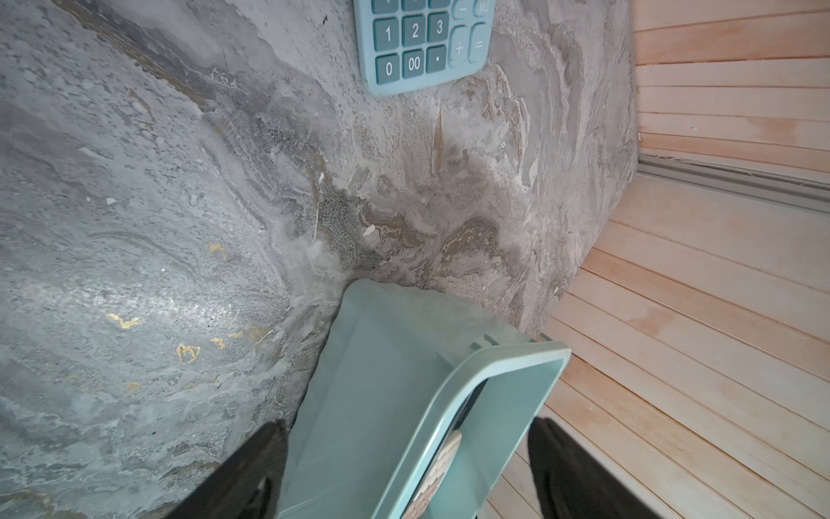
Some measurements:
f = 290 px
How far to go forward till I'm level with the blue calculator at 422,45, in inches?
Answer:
6.9 inches
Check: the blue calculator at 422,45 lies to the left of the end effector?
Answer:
No
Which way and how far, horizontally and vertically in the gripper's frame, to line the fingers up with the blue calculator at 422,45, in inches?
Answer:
0.4 inches to the right, then 4.9 inches up
